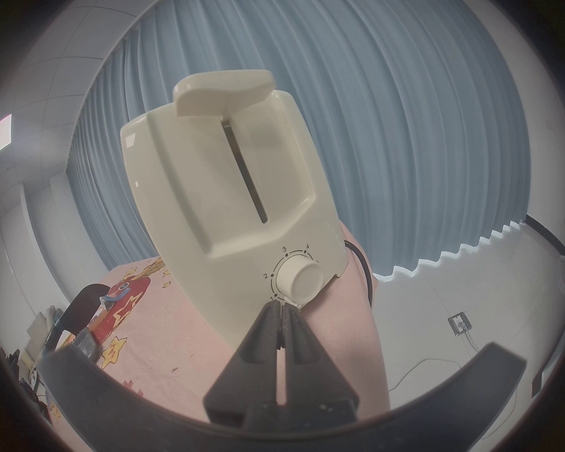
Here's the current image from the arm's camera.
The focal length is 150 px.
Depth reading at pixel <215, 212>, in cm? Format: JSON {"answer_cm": 7.3}
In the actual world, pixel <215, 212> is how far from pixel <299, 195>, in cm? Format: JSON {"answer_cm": 5.3}
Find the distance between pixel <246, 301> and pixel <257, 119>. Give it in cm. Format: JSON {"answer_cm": 10.8}
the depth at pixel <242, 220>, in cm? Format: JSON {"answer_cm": 8.2}
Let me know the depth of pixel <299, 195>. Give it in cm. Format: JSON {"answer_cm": 9.9}
